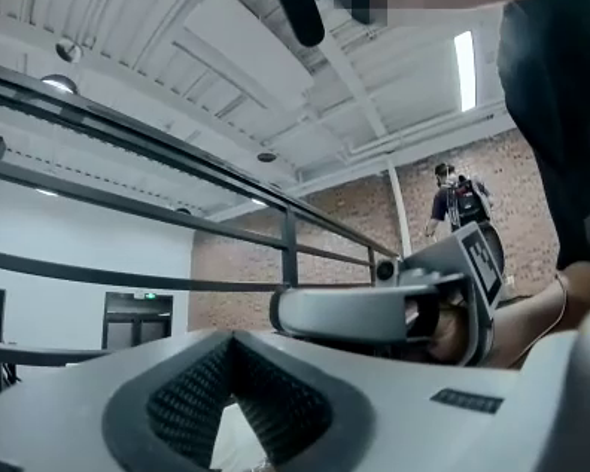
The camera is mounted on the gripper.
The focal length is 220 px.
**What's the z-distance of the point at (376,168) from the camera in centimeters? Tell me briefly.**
Approximately 435 centimetres.

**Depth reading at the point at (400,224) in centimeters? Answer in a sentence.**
Its depth is about 402 centimetres.

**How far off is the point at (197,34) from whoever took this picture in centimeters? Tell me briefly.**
Close to 162 centimetres.

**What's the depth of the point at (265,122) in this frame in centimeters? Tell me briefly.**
About 366 centimetres from the camera.

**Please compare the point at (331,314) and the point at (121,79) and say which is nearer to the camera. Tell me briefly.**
The point at (331,314), I think.

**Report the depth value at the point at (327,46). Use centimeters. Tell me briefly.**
Around 216 centimetres.

